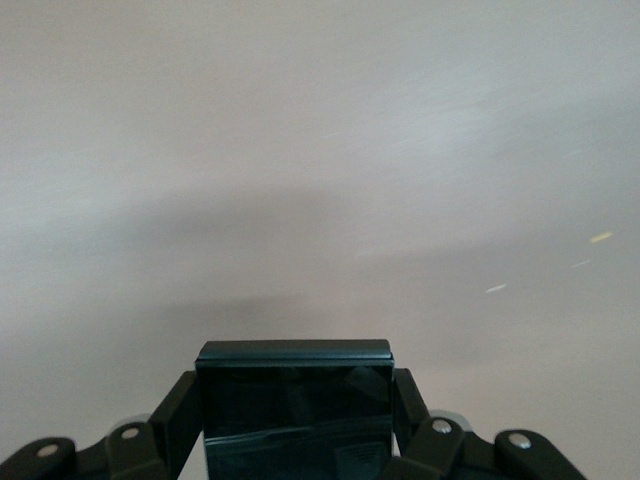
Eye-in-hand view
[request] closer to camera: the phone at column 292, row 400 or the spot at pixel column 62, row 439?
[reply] The spot at pixel column 62, row 439
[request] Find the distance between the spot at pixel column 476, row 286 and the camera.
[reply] Approx. 10.7 inches
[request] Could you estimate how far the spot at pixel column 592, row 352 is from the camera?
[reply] Approx. 11.1 inches
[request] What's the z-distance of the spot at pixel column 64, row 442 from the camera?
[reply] Approx. 4.1 inches
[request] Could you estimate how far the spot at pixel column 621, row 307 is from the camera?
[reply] Approx. 10.9 inches
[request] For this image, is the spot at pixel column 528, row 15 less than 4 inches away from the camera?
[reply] No
